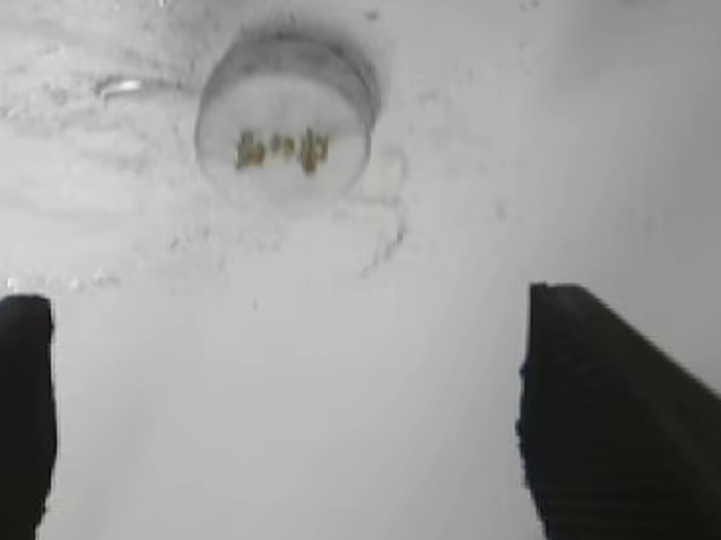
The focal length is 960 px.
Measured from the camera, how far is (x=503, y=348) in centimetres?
20.0

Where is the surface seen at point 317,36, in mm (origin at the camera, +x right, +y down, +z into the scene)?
(-7, -38, 155)

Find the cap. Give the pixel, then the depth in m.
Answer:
(285, 116), 0.154 m

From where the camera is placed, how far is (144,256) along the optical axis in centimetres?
18.5

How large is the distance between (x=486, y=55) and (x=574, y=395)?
0.07 metres

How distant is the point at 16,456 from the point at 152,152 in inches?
3.00

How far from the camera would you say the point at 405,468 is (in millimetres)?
223

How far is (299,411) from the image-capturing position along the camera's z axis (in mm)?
212

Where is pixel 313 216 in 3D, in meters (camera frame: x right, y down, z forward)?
(-0.009, -0.010, 0.179)

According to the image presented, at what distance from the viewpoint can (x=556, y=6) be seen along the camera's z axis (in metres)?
0.15

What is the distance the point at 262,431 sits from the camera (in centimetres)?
21.6

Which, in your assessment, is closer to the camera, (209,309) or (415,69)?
(415,69)

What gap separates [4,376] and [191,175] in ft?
0.26

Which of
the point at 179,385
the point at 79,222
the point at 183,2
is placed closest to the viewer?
the point at 183,2

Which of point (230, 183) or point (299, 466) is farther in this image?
point (299, 466)

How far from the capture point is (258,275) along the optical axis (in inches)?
7.40

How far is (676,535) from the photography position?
83 millimetres

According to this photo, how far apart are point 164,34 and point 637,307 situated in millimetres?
104
